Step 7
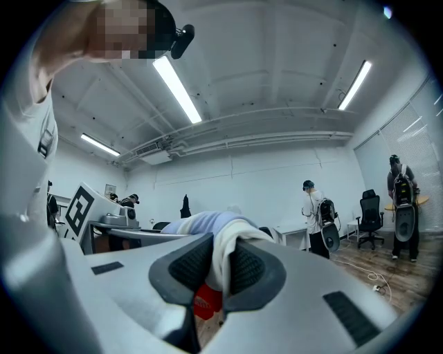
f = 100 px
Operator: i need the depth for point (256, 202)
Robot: Approx. 2.23 m.
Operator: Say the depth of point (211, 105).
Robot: Approx. 2.03 m.
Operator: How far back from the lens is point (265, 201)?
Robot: Approx. 2.20 m.
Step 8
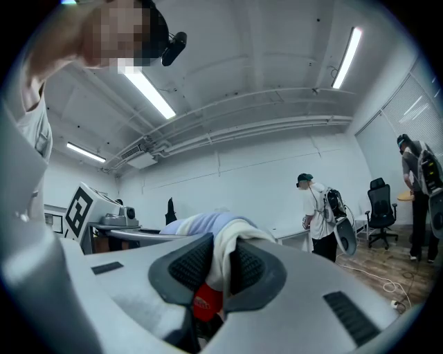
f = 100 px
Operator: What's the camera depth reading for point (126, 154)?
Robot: Approx. 2.08 m.
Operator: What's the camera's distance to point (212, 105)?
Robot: Approx. 2.18 m.
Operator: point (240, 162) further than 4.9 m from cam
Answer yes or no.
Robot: No.
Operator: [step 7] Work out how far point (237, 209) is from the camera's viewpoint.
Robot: Approx. 2.17 m.
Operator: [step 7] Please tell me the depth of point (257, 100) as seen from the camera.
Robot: Approx. 2.12 m.
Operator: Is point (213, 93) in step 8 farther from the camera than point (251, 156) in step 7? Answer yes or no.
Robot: No.
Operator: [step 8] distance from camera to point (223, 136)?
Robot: Approx. 2.00 m.
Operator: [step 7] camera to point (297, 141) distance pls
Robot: Approx. 2.42 m.
